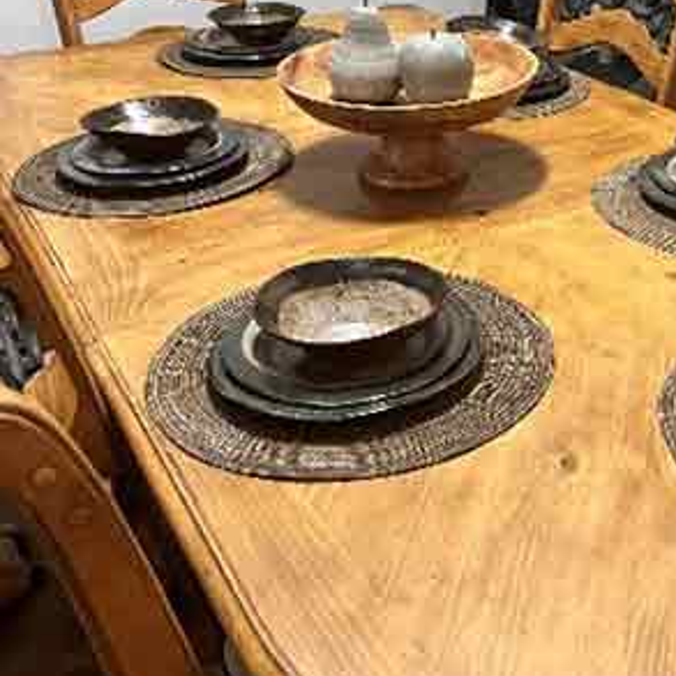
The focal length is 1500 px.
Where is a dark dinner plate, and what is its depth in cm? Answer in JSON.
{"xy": [354, 400], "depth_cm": 130.8}
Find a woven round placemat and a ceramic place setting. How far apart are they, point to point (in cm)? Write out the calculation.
Woven round placemat: at (370, 439), depth: about 129.7 cm
Ceramic place setting: at (347, 344), depth: about 132.0 cm
Gap in the image plane: about 8.3 cm
Depth gap = 132.0 - 129.7 = 2.3 cm
Distance = sqrt(gap in the image plane^2 + depth gap^2) = sqrt(8.3^2 + 2.3^2) = 8.6 cm
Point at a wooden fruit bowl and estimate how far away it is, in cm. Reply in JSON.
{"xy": [414, 123], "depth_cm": 172.3}
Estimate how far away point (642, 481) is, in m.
1.25
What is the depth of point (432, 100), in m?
1.75
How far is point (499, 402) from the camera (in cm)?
134.3
